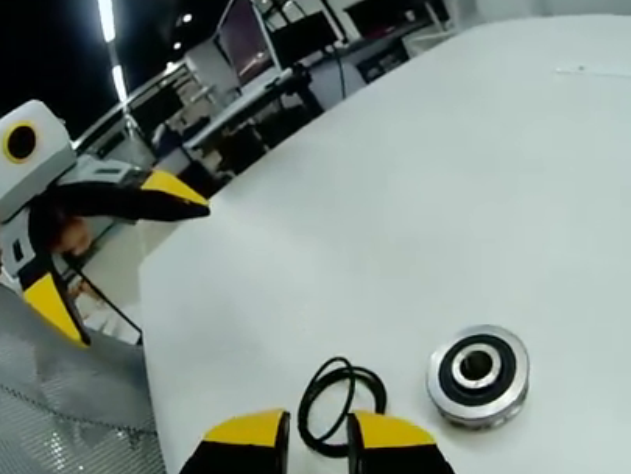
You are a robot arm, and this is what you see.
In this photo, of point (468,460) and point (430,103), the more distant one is point (430,103).
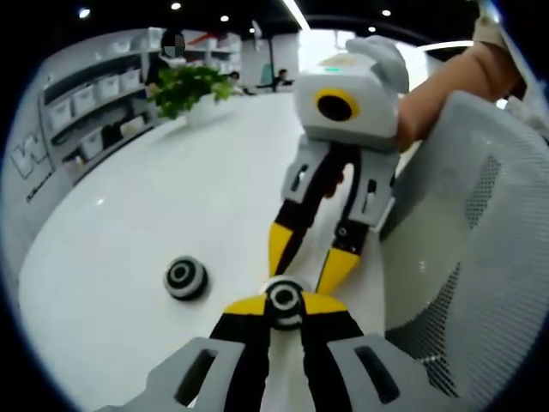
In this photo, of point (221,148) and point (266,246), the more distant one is point (221,148).
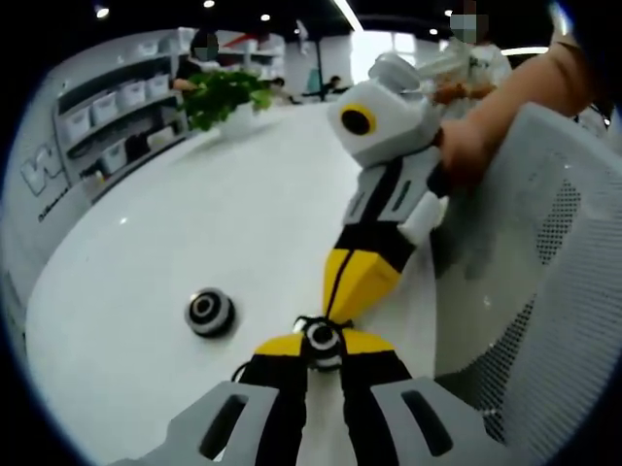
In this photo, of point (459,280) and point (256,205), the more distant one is point (256,205).
